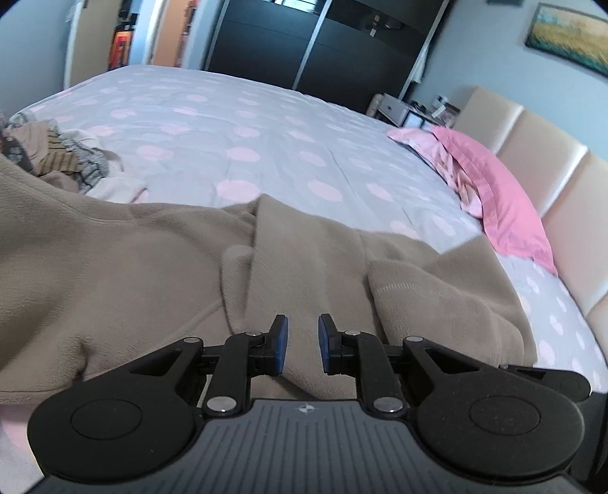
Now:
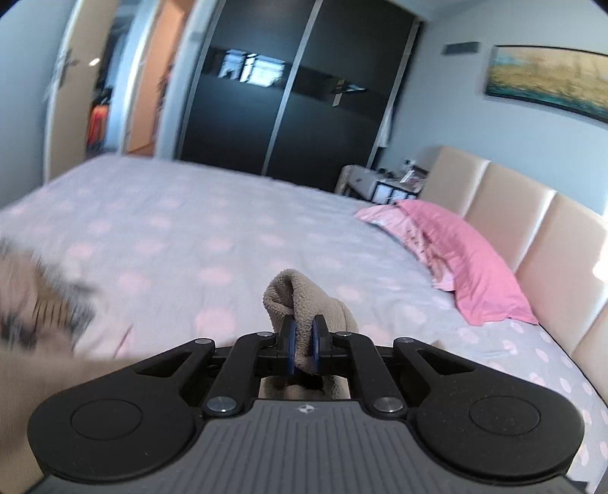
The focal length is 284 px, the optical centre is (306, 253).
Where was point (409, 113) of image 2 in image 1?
[446, 53]
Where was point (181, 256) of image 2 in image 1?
[208, 136]
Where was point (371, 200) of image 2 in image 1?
[401, 126]
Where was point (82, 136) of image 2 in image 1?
[105, 56]
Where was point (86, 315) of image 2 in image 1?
[99, 171]
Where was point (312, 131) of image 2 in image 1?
[345, 57]
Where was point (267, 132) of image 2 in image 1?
[298, 55]
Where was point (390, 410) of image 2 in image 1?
on the gripper
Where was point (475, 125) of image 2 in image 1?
[512, 73]
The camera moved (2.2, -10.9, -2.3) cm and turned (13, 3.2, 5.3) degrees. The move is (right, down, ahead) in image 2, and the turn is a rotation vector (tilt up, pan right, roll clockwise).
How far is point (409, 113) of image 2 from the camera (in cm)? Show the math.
In image 1: (446, 53)
Lens distortion: too large to triangulate
Depth by eye ≈ 208.6 cm
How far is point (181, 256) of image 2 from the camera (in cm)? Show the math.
In image 1: (208, 136)
Lens distortion: too large to triangulate
Depth by eye ≈ 60.5 cm
